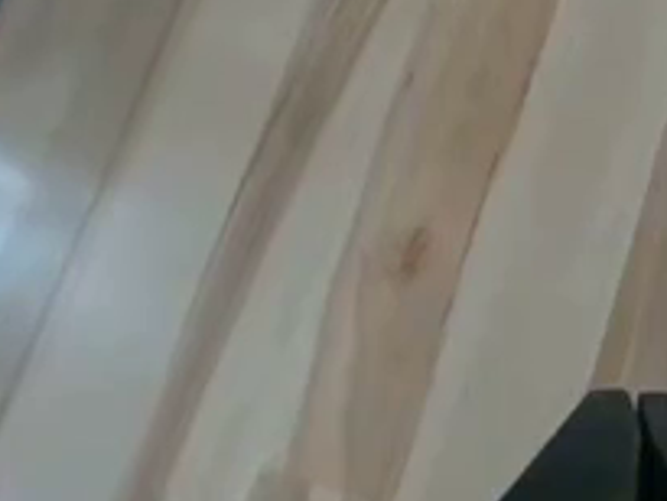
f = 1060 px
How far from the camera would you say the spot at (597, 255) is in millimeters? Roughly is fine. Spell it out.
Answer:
Two hundred seventy-eight millimetres.
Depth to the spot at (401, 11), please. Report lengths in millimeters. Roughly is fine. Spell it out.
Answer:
Three hundred thirty-nine millimetres.
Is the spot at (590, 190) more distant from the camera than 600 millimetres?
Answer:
No.
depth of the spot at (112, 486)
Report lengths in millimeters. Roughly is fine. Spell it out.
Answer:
Three hundred thirty-one millimetres.
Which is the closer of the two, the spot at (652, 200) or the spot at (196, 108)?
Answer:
The spot at (652, 200).
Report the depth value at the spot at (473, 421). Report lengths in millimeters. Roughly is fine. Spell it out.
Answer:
Two hundred eighty millimetres.
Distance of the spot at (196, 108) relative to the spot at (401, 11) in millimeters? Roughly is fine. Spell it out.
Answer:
Seventy-seven millimetres.
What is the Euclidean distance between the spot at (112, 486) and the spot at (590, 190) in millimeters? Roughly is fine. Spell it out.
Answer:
One hundred sixty-seven millimetres.
